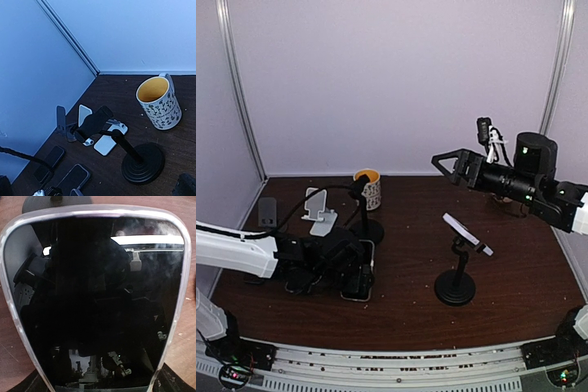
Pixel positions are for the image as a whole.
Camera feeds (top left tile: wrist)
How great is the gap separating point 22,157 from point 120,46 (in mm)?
610

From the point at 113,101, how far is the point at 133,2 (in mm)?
355

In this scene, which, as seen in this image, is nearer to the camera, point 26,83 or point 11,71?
point 11,71

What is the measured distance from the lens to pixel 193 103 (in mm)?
496

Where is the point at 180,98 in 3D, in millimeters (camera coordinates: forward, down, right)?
(542, 2, 244)

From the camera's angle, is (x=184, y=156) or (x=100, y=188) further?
(x=100, y=188)

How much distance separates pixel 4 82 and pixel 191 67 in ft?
2.267

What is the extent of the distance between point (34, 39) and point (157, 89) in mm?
553

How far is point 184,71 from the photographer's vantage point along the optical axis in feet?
1.987

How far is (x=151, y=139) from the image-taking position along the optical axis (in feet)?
1.653

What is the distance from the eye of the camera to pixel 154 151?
455 mm

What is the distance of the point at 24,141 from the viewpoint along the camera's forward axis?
0.782 meters

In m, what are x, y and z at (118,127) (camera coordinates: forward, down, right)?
(0.591, 0.090, 0.063)

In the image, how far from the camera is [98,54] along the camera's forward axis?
86.0 cm

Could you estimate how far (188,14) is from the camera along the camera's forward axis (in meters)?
0.451

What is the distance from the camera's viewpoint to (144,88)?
0.491m

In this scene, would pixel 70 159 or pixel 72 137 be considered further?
pixel 72 137
